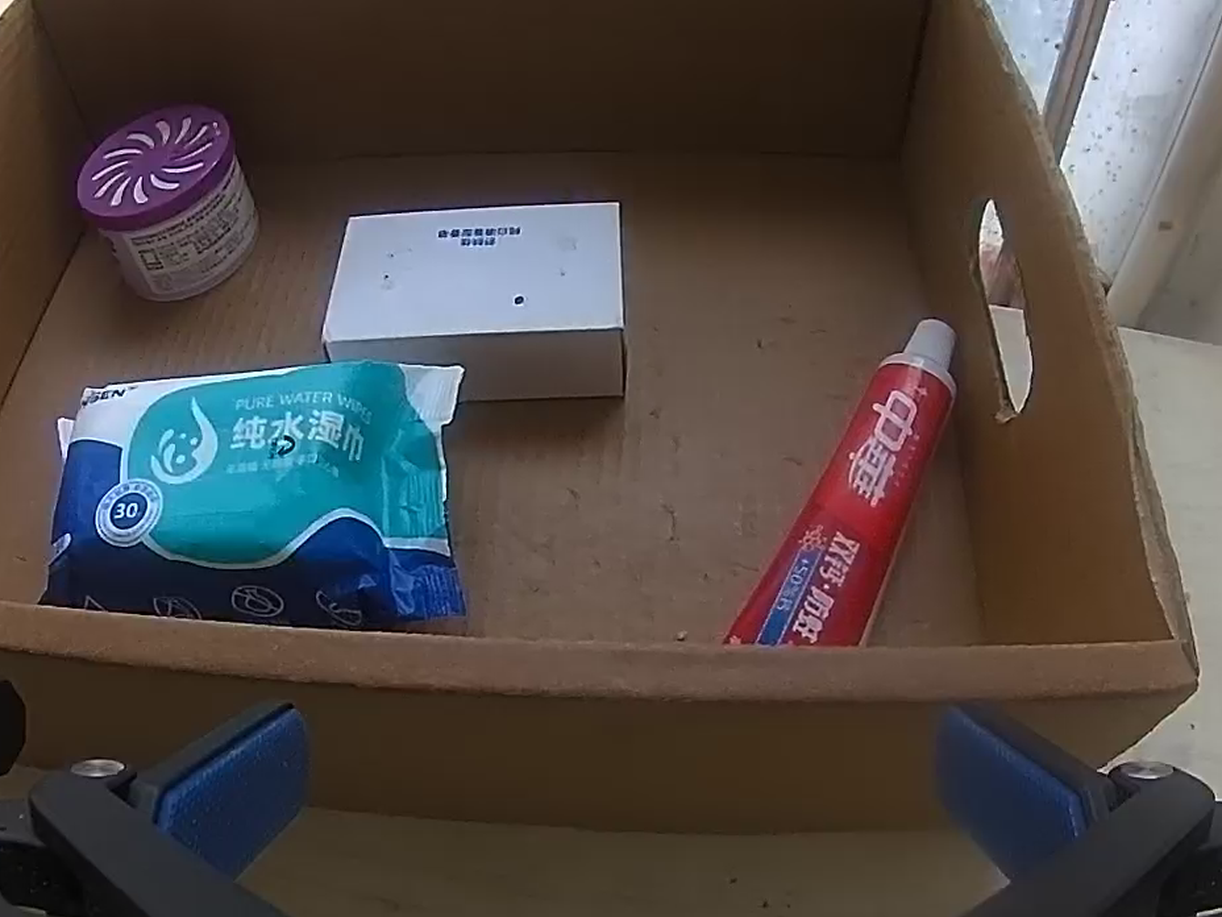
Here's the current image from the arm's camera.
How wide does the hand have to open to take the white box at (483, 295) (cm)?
Probably around 6.5 centimeters.
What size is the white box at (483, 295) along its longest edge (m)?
Roughly 0.092 meters at its longest.
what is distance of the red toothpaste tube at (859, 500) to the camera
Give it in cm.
Maybe 26.7 centimeters.
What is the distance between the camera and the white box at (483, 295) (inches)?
11.6 inches or so.
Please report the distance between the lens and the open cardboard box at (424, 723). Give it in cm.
Maybe 17.6 centimeters.
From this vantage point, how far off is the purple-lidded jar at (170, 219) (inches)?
The purple-lidded jar at (170, 219) sits about 12.5 inches away.
